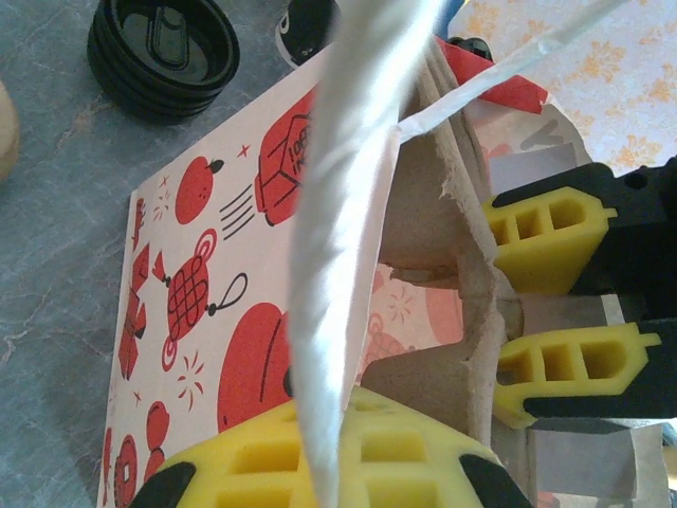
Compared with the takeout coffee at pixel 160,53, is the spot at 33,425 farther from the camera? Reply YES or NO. NO.
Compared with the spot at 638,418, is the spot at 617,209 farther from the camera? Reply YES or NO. YES.
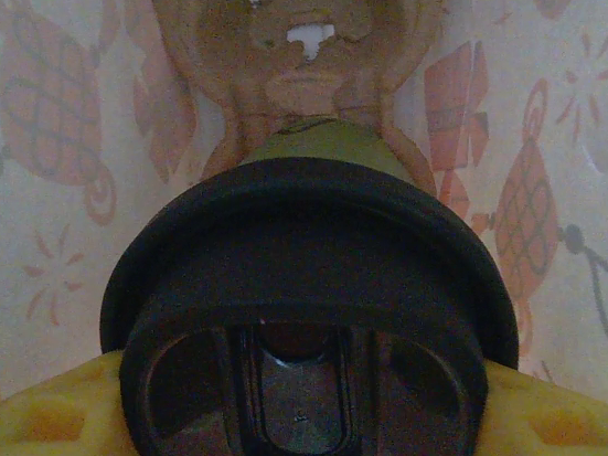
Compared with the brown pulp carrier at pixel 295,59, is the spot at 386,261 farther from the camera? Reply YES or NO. NO.
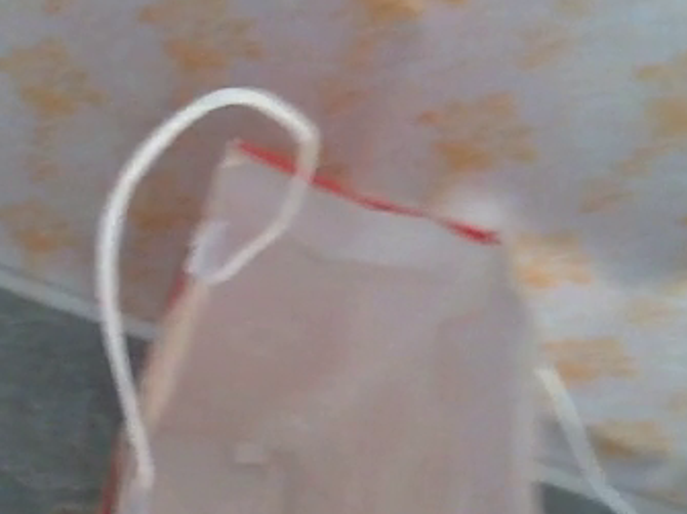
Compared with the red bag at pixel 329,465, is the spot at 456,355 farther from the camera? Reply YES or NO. NO.
